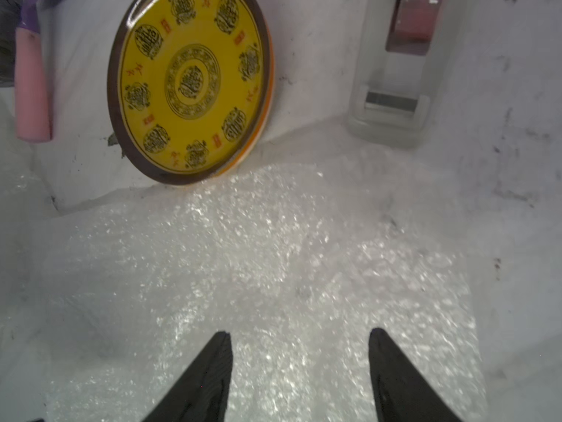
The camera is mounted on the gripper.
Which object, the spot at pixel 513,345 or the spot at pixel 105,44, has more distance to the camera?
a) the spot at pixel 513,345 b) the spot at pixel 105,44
b
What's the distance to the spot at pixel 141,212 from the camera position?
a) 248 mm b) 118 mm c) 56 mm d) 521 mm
a
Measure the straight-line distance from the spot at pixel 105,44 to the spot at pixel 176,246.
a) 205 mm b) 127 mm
a
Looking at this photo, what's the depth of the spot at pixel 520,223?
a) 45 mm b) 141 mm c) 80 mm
b
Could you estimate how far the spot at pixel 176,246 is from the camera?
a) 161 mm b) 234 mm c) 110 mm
b
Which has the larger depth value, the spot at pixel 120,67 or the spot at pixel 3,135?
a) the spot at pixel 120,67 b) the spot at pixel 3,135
b
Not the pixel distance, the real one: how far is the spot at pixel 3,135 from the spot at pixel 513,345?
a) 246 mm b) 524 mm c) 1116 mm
b
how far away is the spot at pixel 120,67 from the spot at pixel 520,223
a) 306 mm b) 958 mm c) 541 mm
a
